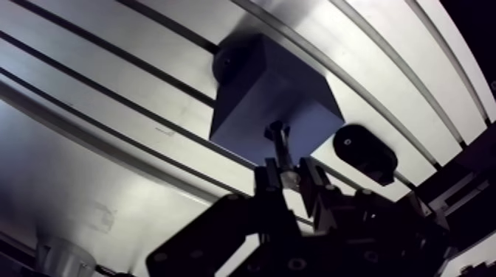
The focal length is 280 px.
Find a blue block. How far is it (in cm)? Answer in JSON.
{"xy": [258, 88], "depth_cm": 18.4}
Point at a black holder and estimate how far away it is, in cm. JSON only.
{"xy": [364, 152], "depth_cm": 28.7}
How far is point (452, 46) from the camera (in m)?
0.214
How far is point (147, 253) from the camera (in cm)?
48.2
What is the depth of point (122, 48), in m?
0.238
